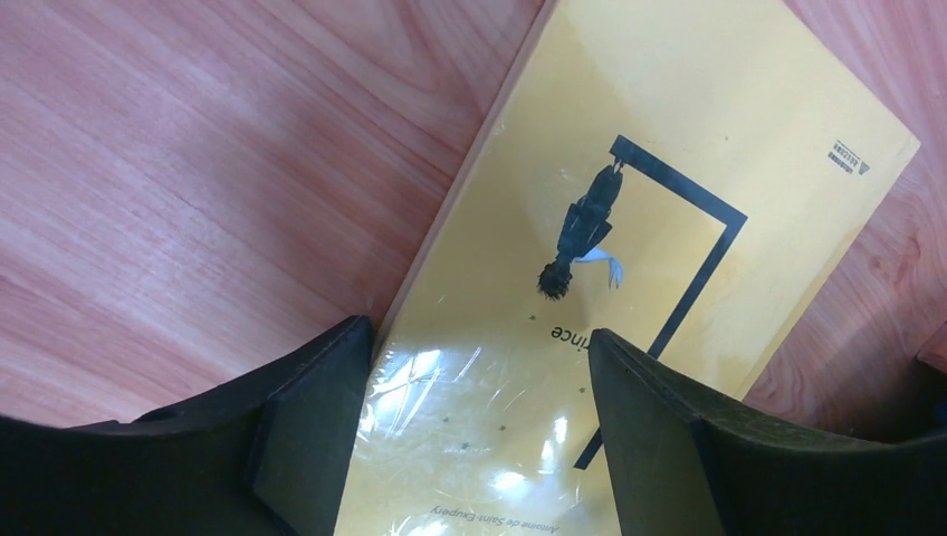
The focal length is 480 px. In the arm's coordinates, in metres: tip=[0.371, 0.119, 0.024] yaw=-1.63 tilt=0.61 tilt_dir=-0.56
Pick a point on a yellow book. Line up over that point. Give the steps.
Yellow book: pixel (688, 156)
Spot straight below the gripper: (479, 332)
Offset right in the image: about 0.066 m
Offset up in the image: about 0.052 m
Image right, in the arm's axes = (cos(yaw), sin(yaw)) = (cos(-1.63), sin(-1.63)) = (-0.059, -0.998)
Image up, in the arm's axes = (-sin(yaw), cos(yaw)) = (0.998, -0.059)
Move = offset right * image right + offset up * image up = 0.066 * (-0.059, -0.998) + 0.052 * (0.998, -0.059) = (0.048, -0.069) m
Goal = tip + move = (0.371, 0.119) + (0.048, -0.069) = (0.419, 0.050) m
Length of the move = sqrt(0.048^2 + (-0.069)^2) = 0.084 m
Lined up to begin with (within 0.02 m)? 0.084 >= 0.02, so no
